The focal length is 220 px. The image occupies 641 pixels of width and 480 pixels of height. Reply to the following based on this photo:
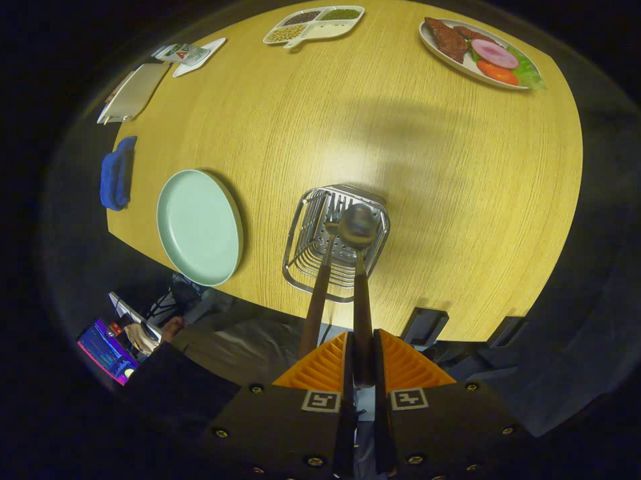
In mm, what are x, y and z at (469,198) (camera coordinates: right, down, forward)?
(174, -61, 213)

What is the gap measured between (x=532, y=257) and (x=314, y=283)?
0.334 m

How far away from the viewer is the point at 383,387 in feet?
0.231

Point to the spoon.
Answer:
(359, 227)

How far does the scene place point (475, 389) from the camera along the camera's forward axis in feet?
0.159

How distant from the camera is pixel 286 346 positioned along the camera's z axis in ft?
1.468

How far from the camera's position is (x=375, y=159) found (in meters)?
0.234

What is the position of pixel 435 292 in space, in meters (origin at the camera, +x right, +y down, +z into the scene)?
(0.160, 0.086, 0.270)

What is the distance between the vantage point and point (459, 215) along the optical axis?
0.225m

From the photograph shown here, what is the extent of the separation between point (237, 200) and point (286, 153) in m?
0.110

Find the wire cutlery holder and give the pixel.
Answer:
(339, 249)

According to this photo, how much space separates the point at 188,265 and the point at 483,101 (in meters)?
0.549

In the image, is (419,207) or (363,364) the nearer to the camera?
(363,364)

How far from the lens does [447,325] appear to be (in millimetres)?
281

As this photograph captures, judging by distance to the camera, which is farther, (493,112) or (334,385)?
(493,112)

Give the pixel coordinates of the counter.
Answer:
(439, 200)

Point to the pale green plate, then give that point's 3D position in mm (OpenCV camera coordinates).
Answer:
[199,227], at (-214, -27, 341)

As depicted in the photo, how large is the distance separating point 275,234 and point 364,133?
195 mm

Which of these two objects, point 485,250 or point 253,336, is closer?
point 485,250

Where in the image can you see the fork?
[319, 293]

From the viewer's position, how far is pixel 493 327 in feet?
0.844

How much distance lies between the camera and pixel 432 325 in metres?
0.265
